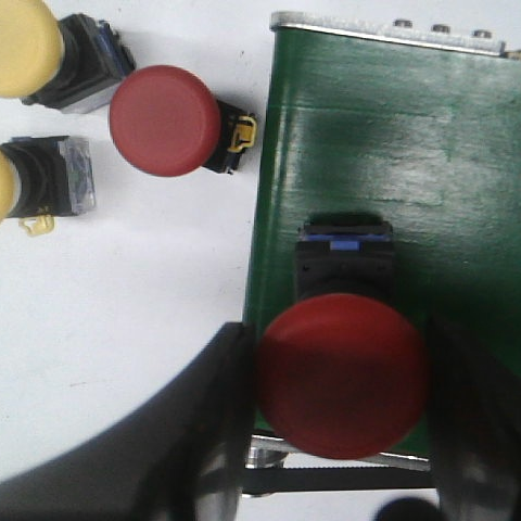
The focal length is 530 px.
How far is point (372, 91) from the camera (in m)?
0.187
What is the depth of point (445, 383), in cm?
11.1
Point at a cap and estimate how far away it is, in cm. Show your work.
Pixel: (164, 118)
Edges: (165, 65), (165, 176)
Size in pixels = 176 - 65 = 111 px
Real size ≈ 3.7 cm
Depth = focal length · real size / size in pixels = 530 · 3.7 / 111 = 17.7 cm
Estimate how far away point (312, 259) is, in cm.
14.8
